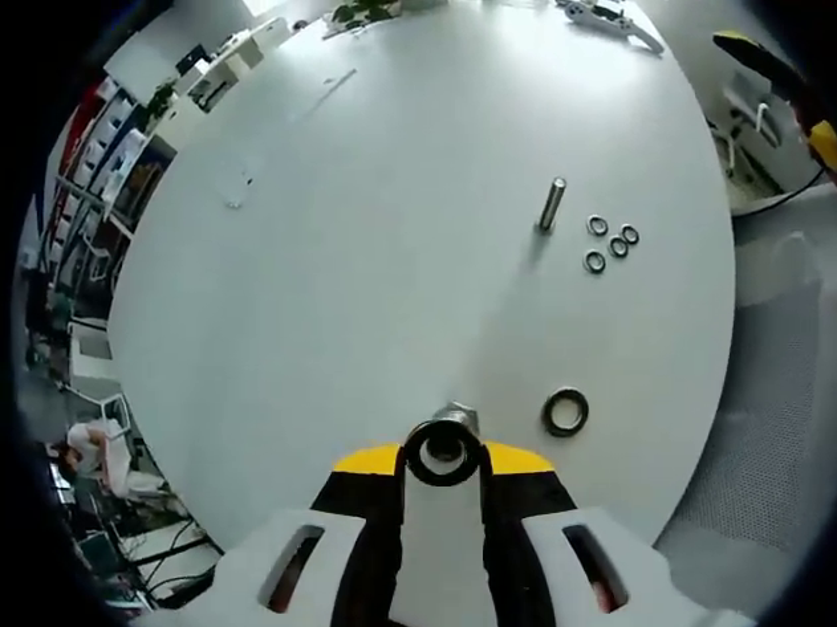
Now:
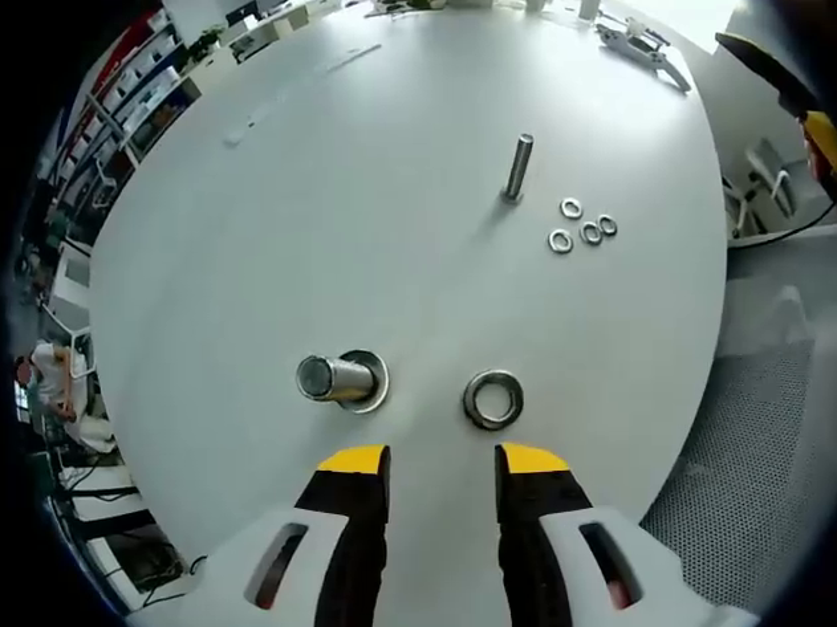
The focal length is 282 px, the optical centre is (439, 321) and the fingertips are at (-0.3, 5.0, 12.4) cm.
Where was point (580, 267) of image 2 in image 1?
[614, 282]
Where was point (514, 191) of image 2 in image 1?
[547, 222]
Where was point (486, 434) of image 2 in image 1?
[561, 438]
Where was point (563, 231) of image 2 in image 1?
[594, 250]
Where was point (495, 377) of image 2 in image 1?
[565, 393]
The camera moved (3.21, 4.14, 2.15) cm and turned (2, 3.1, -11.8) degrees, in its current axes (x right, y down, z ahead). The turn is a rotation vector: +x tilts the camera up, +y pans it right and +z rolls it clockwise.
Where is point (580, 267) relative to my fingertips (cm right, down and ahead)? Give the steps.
Same point in image 1: (614, 282)
Lens distortion: too large to triangulate
Depth by eye ≈ 18.0 cm
Right of the camera ≈ 10.0 cm
Down from the camera ≈ -3.9 cm
From the fingertips = (right, down, depth) - fingertips = (10.0, -3.9, 18.0) - (-0.3, 5.0, 12.4) = (10.3, -8.9, 5.6) cm
Between the fingers? no
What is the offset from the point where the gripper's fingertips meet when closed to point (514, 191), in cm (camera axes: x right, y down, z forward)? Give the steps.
Same point in image 1: (547, 222)
Lens distortion: too large to triangulate
Depth by eye ≈ 18.4 cm
Right of the camera ≈ 5.4 cm
Down from the camera ≈ -9.5 cm
From the fingertips = (right, down, depth) - fingertips = (5.4, -9.5, 18.4) - (-0.3, 5.0, 12.4) = (5.7, -14.5, 6.0) cm
Between the fingers? no
